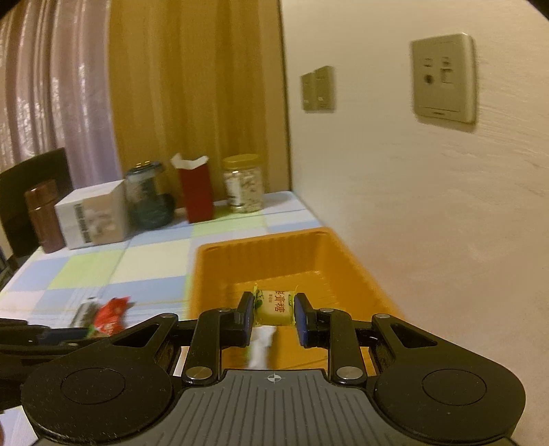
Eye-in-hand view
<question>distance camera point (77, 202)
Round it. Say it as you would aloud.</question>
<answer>fifty-one centimetres</answer>
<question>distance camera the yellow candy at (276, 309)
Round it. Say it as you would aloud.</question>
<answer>thirteen centimetres</answer>
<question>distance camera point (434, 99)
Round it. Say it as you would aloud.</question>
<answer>nineteen centimetres</answer>
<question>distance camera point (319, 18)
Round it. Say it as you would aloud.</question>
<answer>thirty-six centimetres</answer>
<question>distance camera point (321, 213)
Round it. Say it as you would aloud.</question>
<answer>fifty-eight centimetres</answer>
